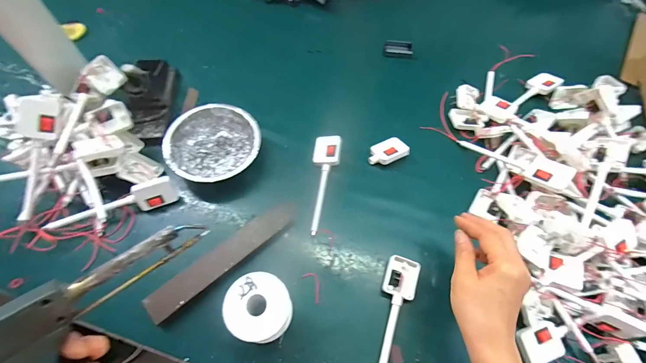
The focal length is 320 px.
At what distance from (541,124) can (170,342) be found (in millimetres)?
603

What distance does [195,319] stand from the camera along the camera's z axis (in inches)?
14.71

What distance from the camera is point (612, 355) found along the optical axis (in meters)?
0.365

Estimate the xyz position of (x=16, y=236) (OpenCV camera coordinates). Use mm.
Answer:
(-381, 69, 396)

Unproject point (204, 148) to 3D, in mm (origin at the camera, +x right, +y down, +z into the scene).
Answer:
(-179, -50, 480)

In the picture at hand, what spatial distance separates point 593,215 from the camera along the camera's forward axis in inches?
15.99

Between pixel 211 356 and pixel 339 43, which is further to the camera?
pixel 339 43

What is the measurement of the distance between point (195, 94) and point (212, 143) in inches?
4.08

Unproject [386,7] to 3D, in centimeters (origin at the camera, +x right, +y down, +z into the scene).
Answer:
(12.8, -35.1, 64.1)

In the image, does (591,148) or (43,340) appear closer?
(43,340)

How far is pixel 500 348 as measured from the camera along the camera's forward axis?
0.943ft

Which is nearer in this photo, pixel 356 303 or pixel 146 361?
pixel 356 303

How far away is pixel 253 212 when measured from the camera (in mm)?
440

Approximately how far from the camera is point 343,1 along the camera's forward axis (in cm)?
64.1

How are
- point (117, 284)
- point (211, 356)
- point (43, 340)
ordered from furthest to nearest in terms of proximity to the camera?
point (211, 356), point (117, 284), point (43, 340)

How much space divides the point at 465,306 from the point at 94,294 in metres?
0.322

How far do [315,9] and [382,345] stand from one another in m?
0.600

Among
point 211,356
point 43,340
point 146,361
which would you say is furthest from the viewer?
point 146,361

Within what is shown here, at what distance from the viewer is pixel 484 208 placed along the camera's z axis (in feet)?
1.485

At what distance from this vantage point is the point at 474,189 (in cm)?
47.0

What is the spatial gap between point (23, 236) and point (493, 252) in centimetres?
55.0

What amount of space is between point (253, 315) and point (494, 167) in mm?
402

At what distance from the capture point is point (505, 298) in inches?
11.49
